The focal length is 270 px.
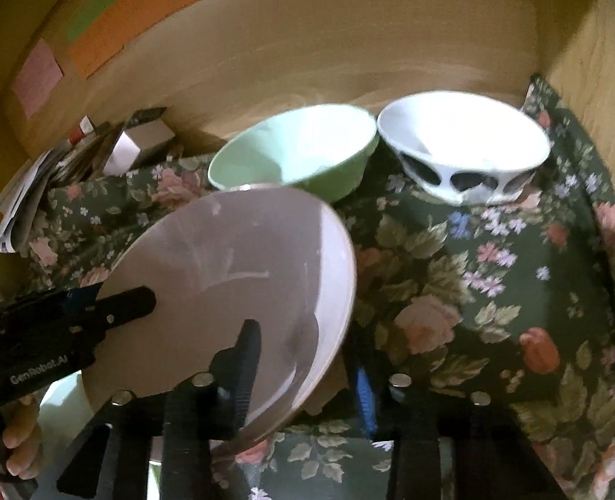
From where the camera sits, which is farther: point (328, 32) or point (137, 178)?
point (137, 178)

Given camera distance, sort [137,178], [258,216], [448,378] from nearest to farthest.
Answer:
[448,378], [258,216], [137,178]

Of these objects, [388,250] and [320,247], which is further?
[388,250]

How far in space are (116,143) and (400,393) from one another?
0.322 metres

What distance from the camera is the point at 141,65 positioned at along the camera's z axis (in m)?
0.215

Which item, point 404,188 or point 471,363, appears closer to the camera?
point 471,363

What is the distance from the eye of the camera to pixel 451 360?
11.5cm

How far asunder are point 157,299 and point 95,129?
28.4 cm

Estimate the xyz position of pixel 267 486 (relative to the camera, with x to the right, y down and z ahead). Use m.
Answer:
(-0.017, 0.109, 0.090)

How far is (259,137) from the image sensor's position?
0.263 meters

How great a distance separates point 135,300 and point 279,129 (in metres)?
0.211

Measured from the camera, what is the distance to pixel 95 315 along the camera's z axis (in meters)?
0.112

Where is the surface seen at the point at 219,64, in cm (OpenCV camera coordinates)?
(-8.8, -19.3, 22.4)

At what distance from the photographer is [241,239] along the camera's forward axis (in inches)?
6.88

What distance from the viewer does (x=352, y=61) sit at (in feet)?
0.705

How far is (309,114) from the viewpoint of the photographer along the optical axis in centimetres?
25.3

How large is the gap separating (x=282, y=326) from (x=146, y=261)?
10.4 cm

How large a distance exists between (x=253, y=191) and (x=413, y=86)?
19.9 cm

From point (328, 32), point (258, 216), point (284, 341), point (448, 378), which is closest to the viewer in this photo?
point (448, 378)

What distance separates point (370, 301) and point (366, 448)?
8.0 cm

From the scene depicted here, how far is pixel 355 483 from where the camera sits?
0.084 meters

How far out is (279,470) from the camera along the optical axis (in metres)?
0.096

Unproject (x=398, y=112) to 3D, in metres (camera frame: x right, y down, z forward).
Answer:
(0.082, -0.124, 0.214)
